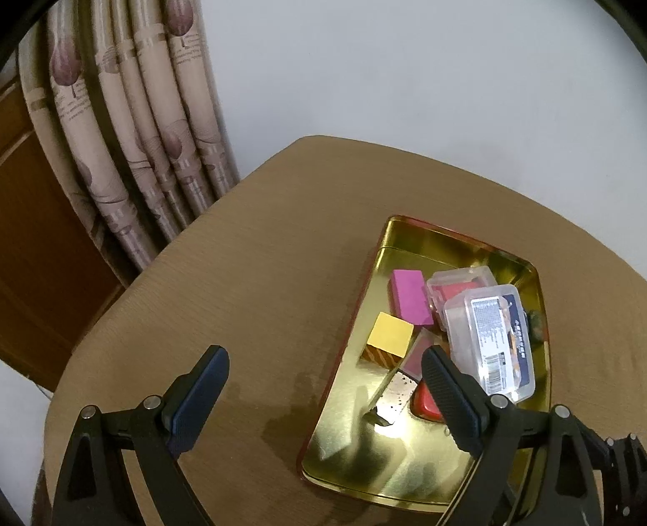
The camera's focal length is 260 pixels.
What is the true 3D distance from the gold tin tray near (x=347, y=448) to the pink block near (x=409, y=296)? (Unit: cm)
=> 14.4 cm.
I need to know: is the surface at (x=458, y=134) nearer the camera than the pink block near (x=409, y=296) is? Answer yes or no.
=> No.
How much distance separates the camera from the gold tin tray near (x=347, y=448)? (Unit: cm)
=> 16.2 cm.
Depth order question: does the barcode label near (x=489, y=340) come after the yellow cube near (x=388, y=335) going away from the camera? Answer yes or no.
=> No.
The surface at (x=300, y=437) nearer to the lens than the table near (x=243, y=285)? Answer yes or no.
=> Yes.
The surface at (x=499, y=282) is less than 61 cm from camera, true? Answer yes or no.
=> Yes.
